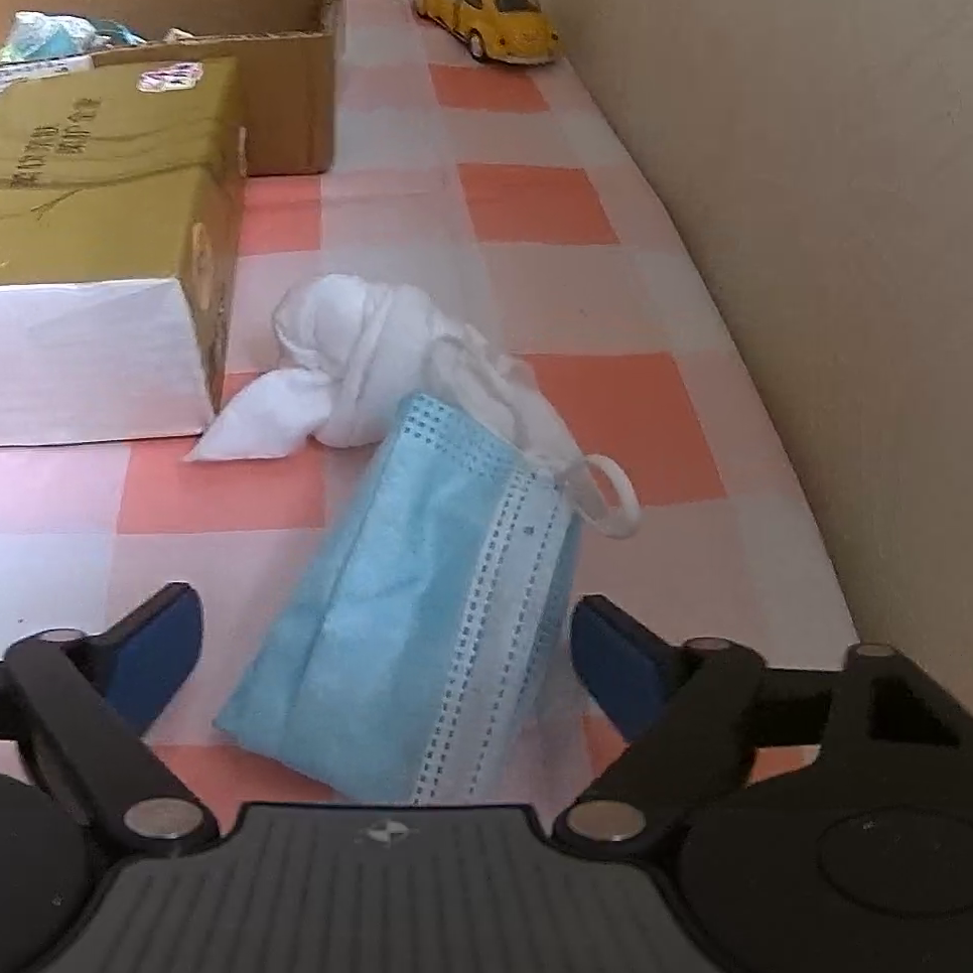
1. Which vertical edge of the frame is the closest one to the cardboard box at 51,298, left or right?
Left.
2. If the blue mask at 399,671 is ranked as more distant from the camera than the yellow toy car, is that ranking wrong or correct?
Wrong.
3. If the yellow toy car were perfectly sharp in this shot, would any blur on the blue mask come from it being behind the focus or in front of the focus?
In front of the focus.
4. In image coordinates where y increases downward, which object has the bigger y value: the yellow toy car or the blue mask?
The blue mask.
